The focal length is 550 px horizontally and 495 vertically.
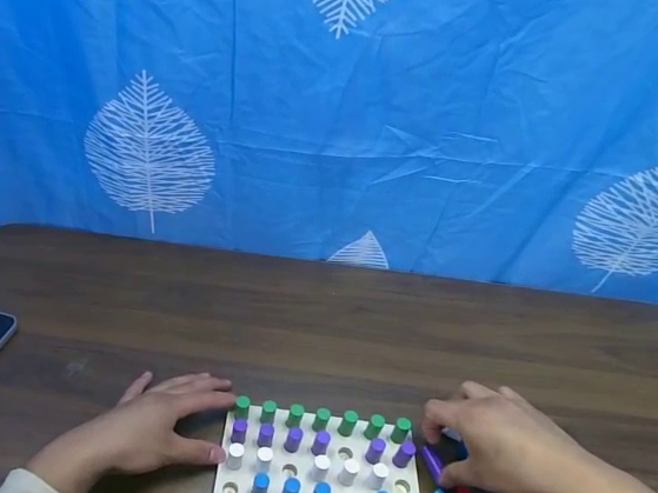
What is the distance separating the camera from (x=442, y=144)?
665 millimetres

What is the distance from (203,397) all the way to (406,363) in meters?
0.257

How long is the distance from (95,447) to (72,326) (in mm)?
247

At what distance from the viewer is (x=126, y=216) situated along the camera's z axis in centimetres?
72.8

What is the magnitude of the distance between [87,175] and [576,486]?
2.029 ft

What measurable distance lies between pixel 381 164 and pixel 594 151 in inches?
9.25

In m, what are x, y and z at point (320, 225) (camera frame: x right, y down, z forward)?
(-0.013, -0.033, 0.745)

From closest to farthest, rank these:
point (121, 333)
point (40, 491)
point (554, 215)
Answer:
point (40, 491)
point (121, 333)
point (554, 215)

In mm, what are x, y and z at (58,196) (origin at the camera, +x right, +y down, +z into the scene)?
(-370, -77, 710)

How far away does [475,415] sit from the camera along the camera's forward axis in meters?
0.509

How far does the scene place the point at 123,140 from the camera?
24.68 inches

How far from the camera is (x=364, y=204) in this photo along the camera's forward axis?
2.382 feet

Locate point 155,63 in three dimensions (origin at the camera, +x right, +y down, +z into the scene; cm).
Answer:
(-18.5, -21.9, 56.2)

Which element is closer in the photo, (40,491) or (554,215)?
(40,491)

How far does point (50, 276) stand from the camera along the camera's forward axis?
0.688 metres

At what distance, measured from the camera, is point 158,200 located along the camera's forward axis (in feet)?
2.315

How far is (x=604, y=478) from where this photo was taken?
0.451 meters

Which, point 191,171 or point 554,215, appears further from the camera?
point 554,215

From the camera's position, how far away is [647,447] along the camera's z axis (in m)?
0.662

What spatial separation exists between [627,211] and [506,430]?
0.389 m

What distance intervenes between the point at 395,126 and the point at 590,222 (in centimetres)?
29.2

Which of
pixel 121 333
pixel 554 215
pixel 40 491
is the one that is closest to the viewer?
pixel 40 491

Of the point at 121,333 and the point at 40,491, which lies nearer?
the point at 40,491
